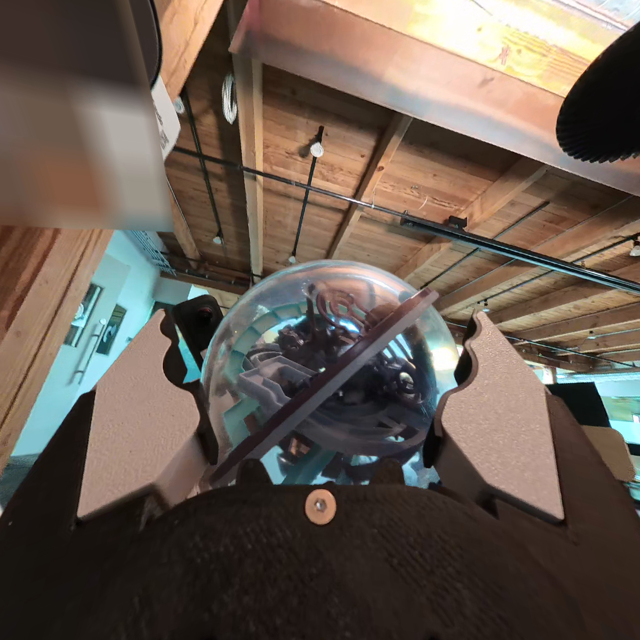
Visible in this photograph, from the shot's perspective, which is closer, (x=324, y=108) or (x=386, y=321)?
(x=386, y=321)

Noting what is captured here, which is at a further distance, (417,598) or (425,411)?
(425,411)

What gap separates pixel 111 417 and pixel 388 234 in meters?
4.096

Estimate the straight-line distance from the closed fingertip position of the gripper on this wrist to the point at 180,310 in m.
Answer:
0.177

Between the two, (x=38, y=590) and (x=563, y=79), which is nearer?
(x=38, y=590)

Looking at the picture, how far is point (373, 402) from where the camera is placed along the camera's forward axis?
126 mm

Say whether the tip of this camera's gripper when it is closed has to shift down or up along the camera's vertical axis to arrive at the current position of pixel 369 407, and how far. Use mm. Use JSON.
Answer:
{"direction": "down", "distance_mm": 55}

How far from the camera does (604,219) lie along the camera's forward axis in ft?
9.220

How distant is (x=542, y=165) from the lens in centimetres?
221.9

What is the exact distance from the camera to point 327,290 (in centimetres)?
15.1

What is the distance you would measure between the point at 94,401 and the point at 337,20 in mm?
1952

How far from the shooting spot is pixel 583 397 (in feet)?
4.636

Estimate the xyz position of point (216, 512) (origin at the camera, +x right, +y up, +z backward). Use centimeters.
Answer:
(-1.9, -3.5, -4.9)

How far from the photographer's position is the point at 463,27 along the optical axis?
1.328 metres

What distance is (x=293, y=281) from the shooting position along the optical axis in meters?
0.158

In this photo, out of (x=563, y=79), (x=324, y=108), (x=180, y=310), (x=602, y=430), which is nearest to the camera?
(x=180, y=310)

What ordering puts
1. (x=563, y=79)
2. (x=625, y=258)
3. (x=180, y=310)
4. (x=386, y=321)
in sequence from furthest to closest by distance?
(x=625, y=258), (x=563, y=79), (x=180, y=310), (x=386, y=321)

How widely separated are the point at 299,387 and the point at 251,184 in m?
3.326

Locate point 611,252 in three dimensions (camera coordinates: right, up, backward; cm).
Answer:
(366.4, 85.2, -337.1)

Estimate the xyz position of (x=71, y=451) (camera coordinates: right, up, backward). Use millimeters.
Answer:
(-57, -30, -62)

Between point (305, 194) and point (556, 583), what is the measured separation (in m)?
3.681

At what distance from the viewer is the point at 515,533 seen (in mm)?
50

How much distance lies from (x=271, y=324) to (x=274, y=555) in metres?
0.110

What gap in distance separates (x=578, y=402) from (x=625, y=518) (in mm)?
1962

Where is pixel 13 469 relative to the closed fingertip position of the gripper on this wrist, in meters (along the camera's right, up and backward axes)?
(-2.791, -1.380, -2.295)

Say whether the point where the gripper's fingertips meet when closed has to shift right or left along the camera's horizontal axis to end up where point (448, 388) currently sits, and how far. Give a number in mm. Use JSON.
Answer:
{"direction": "right", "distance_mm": 64}

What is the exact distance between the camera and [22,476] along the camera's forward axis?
2372 millimetres
